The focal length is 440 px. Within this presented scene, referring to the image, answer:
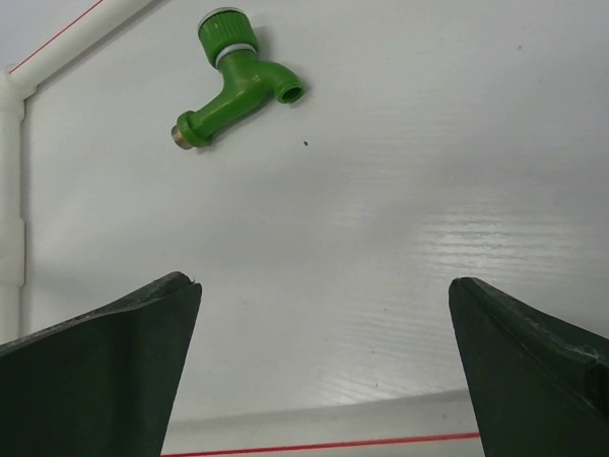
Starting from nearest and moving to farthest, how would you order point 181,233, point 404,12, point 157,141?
point 404,12 < point 181,233 < point 157,141

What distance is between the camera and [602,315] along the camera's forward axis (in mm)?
191

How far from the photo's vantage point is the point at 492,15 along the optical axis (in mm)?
237

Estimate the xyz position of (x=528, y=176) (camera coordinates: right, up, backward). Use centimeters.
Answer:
(11.4, 2.7, -21.6)

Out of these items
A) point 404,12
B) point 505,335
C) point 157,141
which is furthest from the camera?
point 157,141

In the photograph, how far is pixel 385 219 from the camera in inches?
10.04

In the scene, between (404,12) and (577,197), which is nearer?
(577,197)

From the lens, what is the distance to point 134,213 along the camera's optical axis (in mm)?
375

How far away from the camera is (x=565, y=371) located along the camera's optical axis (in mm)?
76

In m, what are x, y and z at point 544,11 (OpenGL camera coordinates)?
(0.127, 0.115, -0.223)

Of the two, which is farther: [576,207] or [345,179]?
[345,179]

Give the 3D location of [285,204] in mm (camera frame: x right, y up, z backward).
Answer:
(-12, 16, -294)

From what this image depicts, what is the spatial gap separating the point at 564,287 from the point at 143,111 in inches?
13.75

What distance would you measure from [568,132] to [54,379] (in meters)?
0.231

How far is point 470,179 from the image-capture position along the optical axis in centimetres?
23.2

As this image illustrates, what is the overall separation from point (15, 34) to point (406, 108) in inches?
20.43

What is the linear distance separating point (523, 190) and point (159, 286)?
18.0cm

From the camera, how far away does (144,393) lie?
11.0 centimetres

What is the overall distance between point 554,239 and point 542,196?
2.2cm

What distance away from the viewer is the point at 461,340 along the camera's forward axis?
0.450 feet

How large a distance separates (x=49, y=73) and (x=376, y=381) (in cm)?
44.9

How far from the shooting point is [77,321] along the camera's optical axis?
10.0 cm
